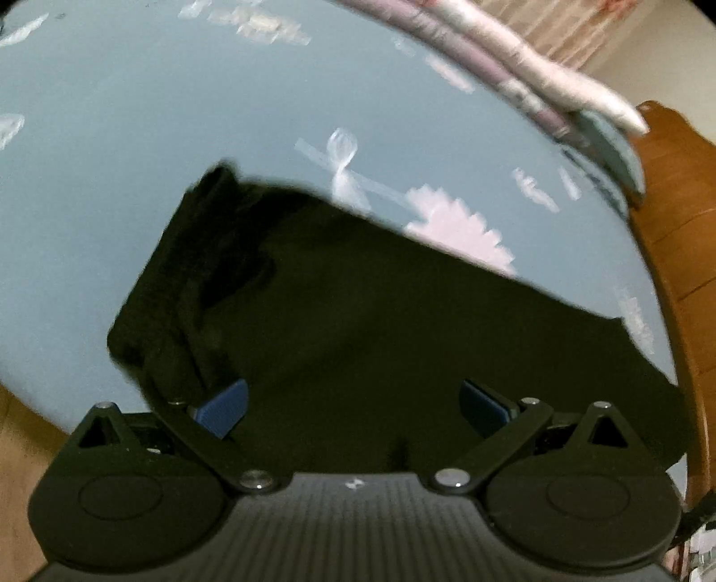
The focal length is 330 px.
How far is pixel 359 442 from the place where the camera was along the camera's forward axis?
174 mm

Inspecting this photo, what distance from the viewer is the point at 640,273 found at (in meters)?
0.736

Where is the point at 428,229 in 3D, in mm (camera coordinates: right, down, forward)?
(66, -67, 293)

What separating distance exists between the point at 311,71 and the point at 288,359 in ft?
1.196

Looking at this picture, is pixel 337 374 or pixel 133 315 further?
pixel 337 374

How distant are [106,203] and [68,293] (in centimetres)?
6.6

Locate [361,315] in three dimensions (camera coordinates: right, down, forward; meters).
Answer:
(0.004, 0.008, 0.208)

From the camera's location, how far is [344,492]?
5.8 cm

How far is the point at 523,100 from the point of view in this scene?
810 mm

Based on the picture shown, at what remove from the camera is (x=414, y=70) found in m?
0.529

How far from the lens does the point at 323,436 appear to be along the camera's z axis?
16.7 centimetres

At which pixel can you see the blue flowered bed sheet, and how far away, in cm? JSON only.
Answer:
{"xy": [112, 179], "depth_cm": 17.3}

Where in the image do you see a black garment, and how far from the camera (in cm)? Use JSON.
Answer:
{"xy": [380, 331], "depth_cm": 21.1}

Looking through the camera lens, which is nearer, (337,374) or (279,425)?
(279,425)

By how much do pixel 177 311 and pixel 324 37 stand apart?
54.2 cm

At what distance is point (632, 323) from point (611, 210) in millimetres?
614

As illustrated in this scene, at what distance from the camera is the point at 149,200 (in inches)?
7.11

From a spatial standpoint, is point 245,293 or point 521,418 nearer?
point 521,418

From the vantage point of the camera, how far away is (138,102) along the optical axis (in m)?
0.209
